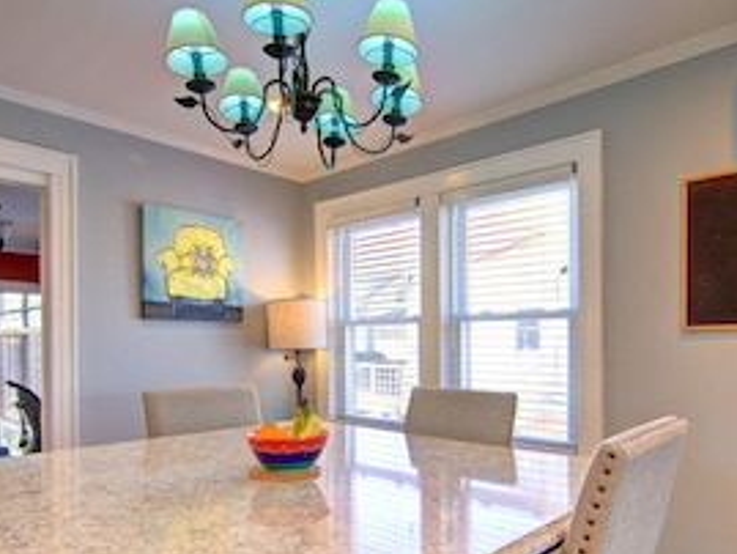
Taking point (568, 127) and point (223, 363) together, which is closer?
point (568, 127)

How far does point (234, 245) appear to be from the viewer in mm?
3710

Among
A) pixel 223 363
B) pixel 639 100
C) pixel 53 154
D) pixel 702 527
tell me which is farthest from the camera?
pixel 223 363

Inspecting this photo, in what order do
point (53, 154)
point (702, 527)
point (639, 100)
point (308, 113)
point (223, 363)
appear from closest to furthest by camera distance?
point (308, 113)
point (702, 527)
point (639, 100)
point (53, 154)
point (223, 363)

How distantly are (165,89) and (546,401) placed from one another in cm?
228

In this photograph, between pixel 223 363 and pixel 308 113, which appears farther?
pixel 223 363

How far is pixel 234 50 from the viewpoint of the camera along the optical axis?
8.20ft

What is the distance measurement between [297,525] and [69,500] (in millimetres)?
534

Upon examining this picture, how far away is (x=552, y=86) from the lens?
9.28 feet

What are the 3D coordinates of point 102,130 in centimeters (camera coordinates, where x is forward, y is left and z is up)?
(324, 134, 69)

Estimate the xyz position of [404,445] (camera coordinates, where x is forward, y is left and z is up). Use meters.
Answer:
(1.89, -0.12, -0.58)

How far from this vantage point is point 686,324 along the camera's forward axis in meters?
2.31

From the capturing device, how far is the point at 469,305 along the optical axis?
124 inches

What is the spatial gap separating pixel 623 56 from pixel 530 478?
6.27ft

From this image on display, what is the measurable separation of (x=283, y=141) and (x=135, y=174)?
0.83m

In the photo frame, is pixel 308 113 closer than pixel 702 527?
Yes

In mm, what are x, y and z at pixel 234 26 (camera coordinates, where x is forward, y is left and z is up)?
(2340, 475, 867)

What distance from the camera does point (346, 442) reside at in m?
1.98

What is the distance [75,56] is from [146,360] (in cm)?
149

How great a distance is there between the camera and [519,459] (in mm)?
1638

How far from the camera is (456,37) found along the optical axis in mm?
2441

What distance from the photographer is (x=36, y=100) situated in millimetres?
3004

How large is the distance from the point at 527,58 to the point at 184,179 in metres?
1.98
